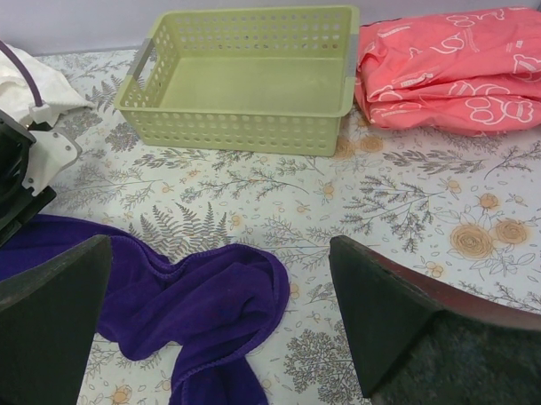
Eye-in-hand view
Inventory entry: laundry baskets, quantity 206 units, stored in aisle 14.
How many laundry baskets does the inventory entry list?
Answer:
The entry lists 206 units of laundry baskets.
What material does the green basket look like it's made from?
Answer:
Light green plastic
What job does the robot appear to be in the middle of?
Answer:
It seems to be handling pieces of cloth on a table, perhaps to put them in the basket.
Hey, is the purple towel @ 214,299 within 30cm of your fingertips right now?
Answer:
yes
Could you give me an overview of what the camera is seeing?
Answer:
A light green basket sits empty on a surface with a floral and leaf pattern, with a bright coral-red cloth with white line designs to its right. A crumpled purple cloth lies closer to the camera, and a white cloth and part of some black and white equipment are on the left. Two dark gripper fingers reach in from the bottom of the view.
